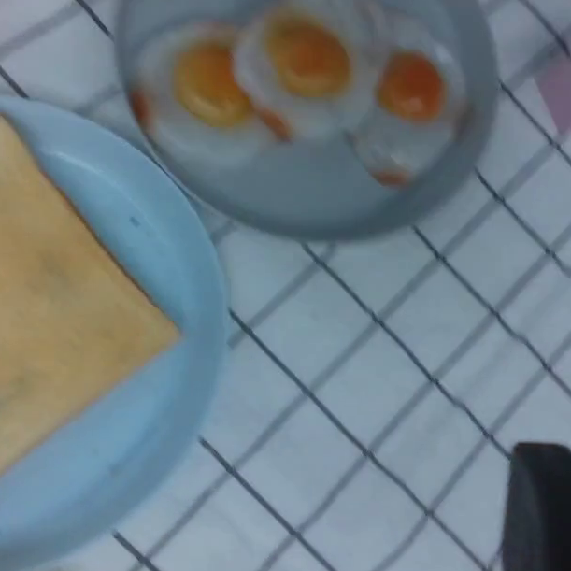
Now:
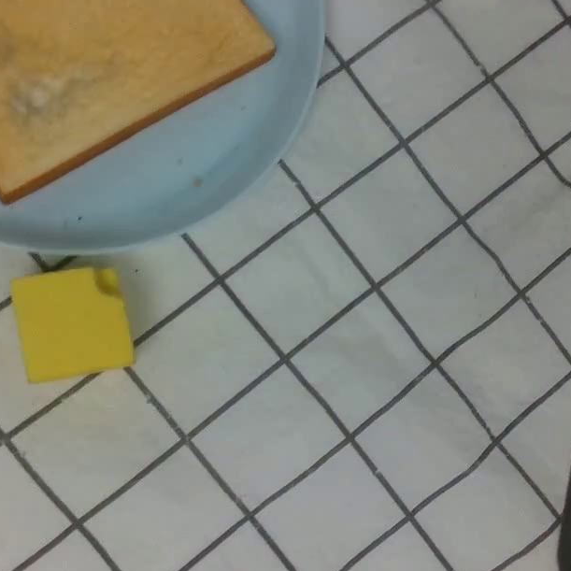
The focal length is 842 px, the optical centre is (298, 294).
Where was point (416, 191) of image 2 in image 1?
[324, 438]
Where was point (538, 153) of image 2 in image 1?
[428, 380]
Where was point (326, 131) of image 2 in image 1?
[234, 395]
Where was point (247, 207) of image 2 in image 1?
[167, 486]
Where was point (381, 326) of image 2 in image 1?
out of view
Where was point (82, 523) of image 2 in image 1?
out of view
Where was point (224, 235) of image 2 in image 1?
[147, 517]
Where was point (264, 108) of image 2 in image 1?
[174, 386]
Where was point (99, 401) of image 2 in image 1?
out of view
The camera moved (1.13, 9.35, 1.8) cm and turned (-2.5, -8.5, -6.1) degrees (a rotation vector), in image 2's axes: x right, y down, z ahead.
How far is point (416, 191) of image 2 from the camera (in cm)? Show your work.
Same point in image 1: (324, 438)
Lens distortion: small
Without the rotation = (324, 438) rotated by (2.5, 8.5, 6.1) degrees = (436, 411)
Parallax in y = 411 - 191 = 220 px
Pixels from centre = 411 - 294 = 117 px
Depth = (focal length * move down - pixels from centre * move ahead) / parallax = (842 * 9.35 - 117 * 1.8) / 220 = (7872.7 - 210.6) / 220 = 7662.1 / 220 = 34.8 cm
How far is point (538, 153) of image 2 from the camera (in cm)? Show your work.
Same point in image 1: (428, 380)
Lens distortion: small
Without the rotation = (428, 380) rotated by (2.5, 8.5, 6.1) degrees = (550, 366)
Parallax in y = 366 - 153 = 213 px
Pixels from centre = 366 - 294 = 72 px
Depth = (focal length * move down - pixels from centre * move ahead) / parallax = (842 * 9.35 - 72 * 1.8) / 213 = (7872.7 - 129.6) / 213 = 7743.1 / 213 = 36.4 cm
